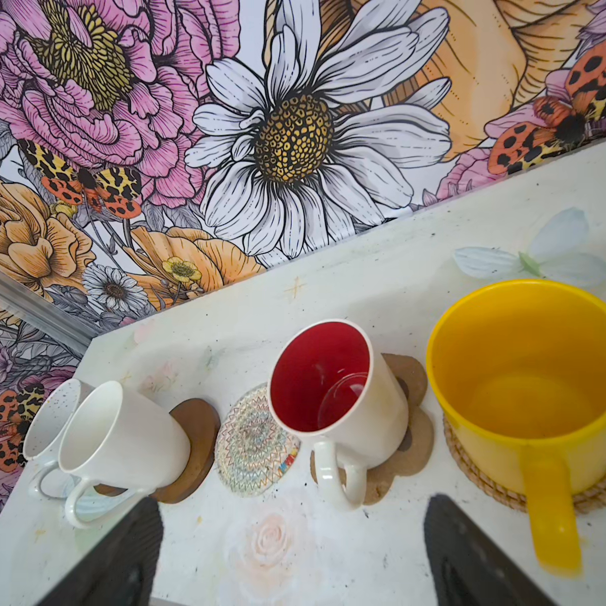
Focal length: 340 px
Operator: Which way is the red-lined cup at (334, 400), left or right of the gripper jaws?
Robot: right
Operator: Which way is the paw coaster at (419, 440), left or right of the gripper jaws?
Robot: right
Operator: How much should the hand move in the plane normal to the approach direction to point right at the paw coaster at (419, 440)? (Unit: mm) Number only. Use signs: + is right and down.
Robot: (98, 103)
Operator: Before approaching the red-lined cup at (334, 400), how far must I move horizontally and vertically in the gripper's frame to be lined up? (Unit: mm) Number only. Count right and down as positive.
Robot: (39, 105)
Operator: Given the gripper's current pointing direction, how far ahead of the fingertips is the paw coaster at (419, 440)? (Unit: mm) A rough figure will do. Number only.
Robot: 128
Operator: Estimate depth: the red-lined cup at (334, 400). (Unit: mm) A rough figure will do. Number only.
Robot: 298
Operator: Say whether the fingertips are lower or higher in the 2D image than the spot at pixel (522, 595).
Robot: higher
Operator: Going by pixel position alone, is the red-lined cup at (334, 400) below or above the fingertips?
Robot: above
